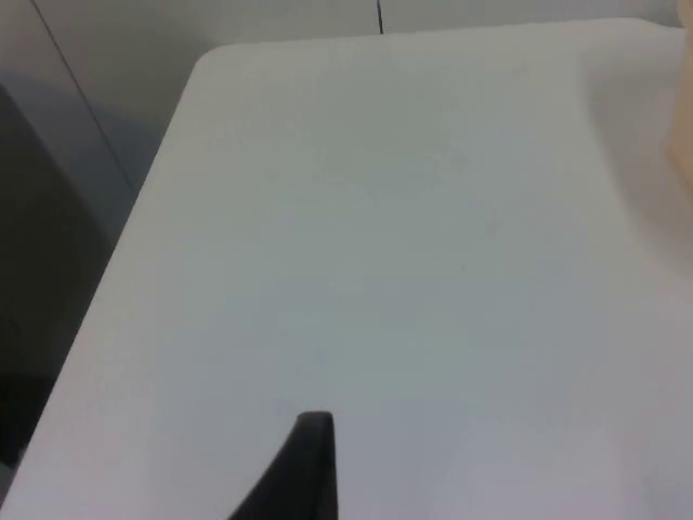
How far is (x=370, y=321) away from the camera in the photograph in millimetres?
491

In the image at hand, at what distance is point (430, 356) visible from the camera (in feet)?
1.520

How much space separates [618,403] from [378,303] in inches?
6.99

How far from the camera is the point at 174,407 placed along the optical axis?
459 millimetres

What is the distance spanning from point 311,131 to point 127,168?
0.420 metres

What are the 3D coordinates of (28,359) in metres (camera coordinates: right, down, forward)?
(-0.504, 0.136, 1.049)

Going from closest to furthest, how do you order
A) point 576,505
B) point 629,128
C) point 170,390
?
point 576,505, point 170,390, point 629,128

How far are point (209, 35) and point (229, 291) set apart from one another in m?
0.401

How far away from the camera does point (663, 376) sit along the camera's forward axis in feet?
1.426

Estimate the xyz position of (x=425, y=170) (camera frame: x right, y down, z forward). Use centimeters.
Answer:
(6.7, -9.1, 59.7)

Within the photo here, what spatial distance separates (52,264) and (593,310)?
86.1 cm

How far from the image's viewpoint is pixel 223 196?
0.607 metres

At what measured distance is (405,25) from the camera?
2.480 feet

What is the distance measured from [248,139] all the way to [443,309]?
29.0 cm

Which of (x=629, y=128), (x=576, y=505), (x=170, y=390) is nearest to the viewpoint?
(x=576, y=505)

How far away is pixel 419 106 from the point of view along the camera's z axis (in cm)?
66.4

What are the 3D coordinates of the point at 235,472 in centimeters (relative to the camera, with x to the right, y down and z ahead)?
(-7.3, 12.6, 42.0)

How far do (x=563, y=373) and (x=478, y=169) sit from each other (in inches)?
8.56

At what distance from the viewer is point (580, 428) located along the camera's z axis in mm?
416

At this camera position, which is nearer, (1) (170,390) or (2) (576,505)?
(2) (576,505)

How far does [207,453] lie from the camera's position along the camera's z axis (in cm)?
43.2

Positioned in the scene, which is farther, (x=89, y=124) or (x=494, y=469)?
(x=89, y=124)
